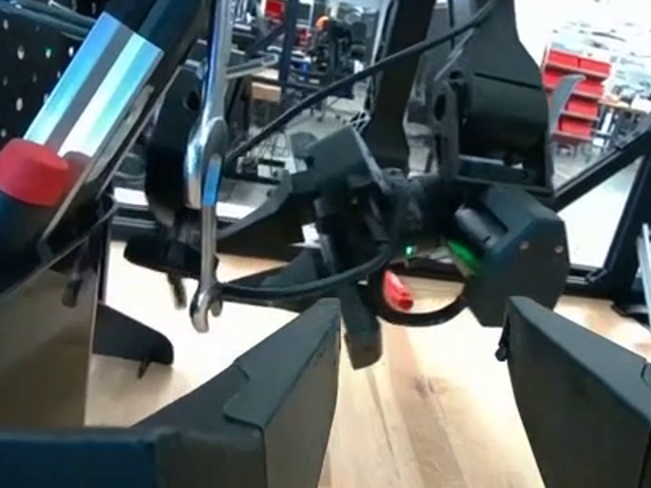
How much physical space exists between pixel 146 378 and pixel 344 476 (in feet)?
0.524

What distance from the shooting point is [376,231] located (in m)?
0.321

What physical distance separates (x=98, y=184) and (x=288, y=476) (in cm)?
11.1

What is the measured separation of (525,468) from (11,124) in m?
0.374

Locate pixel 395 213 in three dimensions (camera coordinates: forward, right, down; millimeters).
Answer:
(317, 44, -19)

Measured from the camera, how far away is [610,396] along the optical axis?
0.207 ft

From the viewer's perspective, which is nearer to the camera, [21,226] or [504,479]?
[21,226]

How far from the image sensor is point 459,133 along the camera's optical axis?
0.316m

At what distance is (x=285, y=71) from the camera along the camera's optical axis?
83.70 inches

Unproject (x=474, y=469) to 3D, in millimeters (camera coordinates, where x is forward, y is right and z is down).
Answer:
(342, 101, 152)

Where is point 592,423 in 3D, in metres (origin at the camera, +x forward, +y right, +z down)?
(0.068, 0.037, 0.025)

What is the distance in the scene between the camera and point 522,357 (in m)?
0.091

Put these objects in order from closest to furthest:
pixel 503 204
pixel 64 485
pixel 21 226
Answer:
pixel 64 485 < pixel 21 226 < pixel 503 204

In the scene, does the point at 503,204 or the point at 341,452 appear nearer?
the point at 503,204

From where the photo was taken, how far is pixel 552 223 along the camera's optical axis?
0.274 meters

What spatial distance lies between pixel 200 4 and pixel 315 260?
0.218 metres

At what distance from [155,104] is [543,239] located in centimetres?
21.4

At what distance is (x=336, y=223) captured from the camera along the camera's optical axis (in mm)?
331

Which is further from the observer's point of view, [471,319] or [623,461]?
[471,319]

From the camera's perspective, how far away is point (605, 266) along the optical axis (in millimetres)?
649

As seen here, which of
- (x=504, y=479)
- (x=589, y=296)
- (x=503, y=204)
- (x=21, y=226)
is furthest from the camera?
(x=589, y=296)

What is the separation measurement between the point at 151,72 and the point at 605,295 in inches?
26.38

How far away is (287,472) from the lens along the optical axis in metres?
0.067
